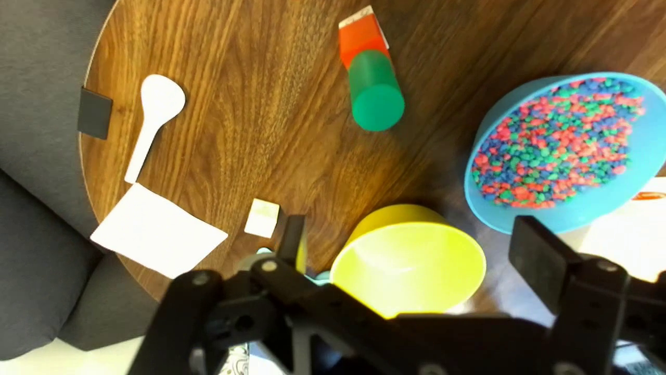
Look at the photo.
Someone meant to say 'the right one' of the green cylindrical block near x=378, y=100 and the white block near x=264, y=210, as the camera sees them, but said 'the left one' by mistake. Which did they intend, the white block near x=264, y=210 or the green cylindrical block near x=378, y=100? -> the green cylindrical block
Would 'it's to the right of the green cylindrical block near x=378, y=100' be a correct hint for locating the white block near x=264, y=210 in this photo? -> no
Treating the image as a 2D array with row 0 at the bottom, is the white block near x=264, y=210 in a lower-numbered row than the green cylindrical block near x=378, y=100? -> yes
